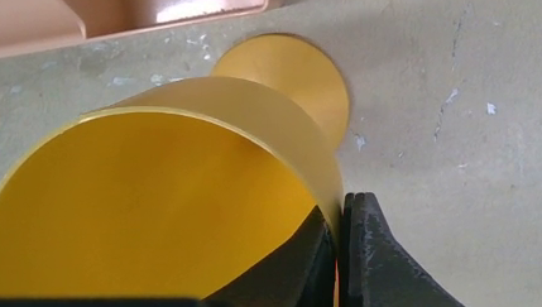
The distance between the lens and the spot at (63, 102) is 0.312m.
Out of the spot at (154, 186) and the spot at (511, 27), the one further from the camera is the spot at (511, 27).
The spot at (495, 153) lies at roughly 0.276m from the camera.
Along the camera's viewing axis, the spot at (358, 73) is 0.277m out.
From the viewpoint, the spot at (109, 87) is farther than the spot at (382, 269) by approximately 0.212m.
The spot at (63, 102) lies at a distance from the spot at (358, 73) of about 0.157m.
A straight line from the spot at (511, 27) to the spot at (154, 186) would be 0.187m long.
